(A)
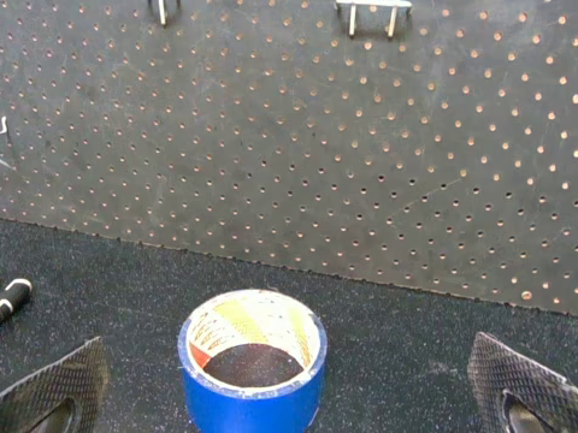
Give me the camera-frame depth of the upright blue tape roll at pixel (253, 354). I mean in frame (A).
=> about 29.5 cm
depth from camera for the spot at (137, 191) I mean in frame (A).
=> about 39.7 cm
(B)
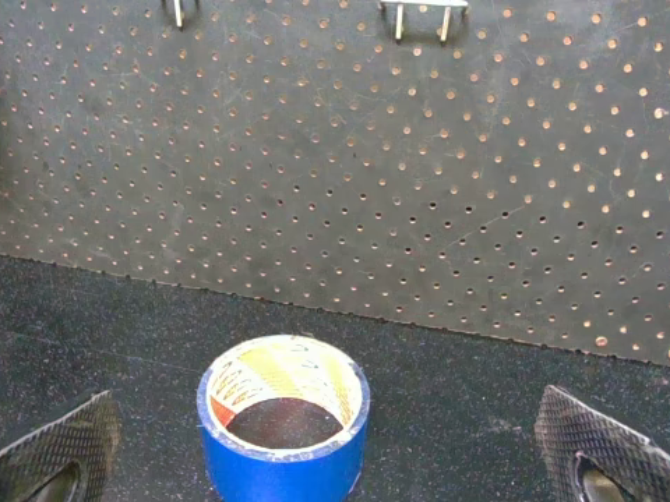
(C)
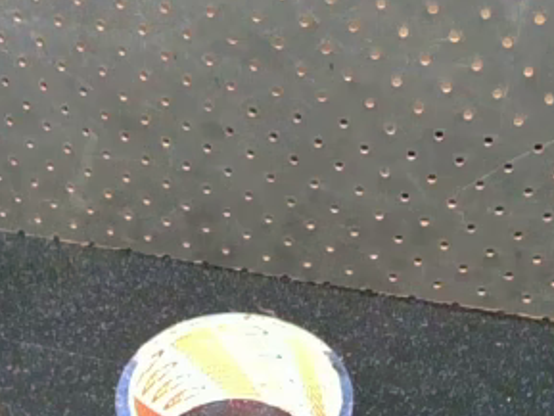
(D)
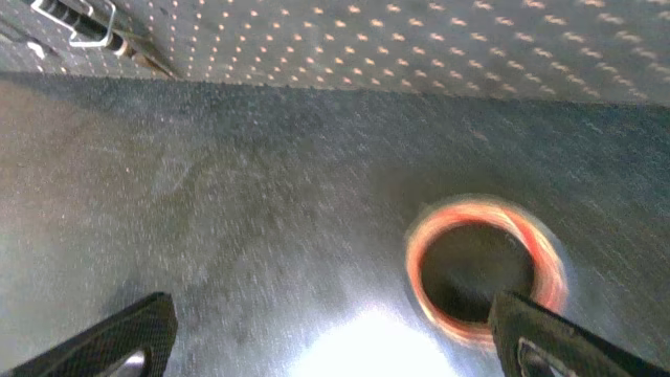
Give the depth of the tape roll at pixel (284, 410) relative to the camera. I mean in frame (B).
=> about 29.4 cm
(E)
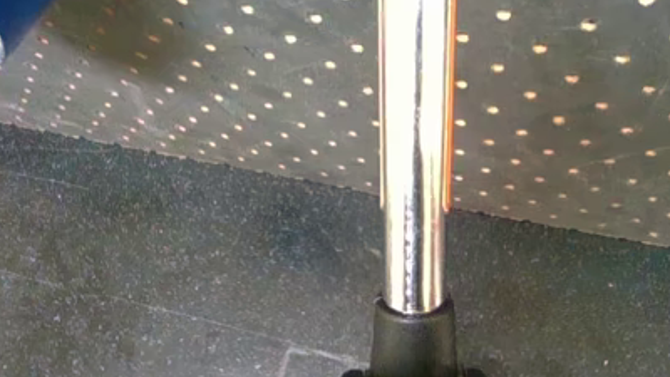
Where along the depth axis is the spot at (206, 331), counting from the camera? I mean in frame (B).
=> about 35.8 cm
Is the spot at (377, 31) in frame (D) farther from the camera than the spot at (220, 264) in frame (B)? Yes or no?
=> no
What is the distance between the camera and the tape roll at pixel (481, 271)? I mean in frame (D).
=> about 24.0 cm
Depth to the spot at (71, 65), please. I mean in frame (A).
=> about 35.9 cm
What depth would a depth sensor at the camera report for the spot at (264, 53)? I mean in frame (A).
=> about 31.6 cm
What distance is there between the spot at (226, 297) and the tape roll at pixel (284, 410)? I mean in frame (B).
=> about 13.7 cm
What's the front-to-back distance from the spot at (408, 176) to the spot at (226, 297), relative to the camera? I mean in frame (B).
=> about 6.8 cm
